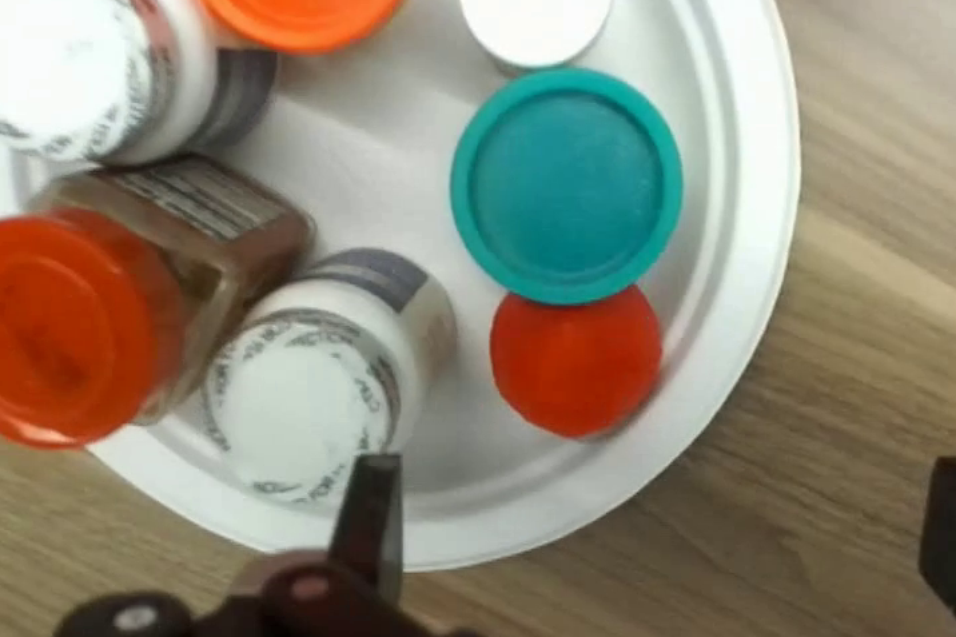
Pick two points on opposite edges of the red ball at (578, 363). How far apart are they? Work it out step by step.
Physical size ≈ 4.2 cm
Endpoints: (493, 371), (661, 357)
Size in the image = sqrt((661 - 493)^2 + (371 - 357)^2) = 169 px
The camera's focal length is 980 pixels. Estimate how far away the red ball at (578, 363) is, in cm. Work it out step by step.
Distance from the camera = focal length * physical size / size in the image = 980 * 4.2 / 169 = 24.4 cm
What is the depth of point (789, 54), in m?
0.25
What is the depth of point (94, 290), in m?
0.18
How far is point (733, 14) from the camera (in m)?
0.24
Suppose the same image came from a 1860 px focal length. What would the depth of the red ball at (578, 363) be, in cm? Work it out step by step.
Distance from the camera = focal length * physical size / size in the image = 1860 * 4.2 / 169 = 46.2 cm
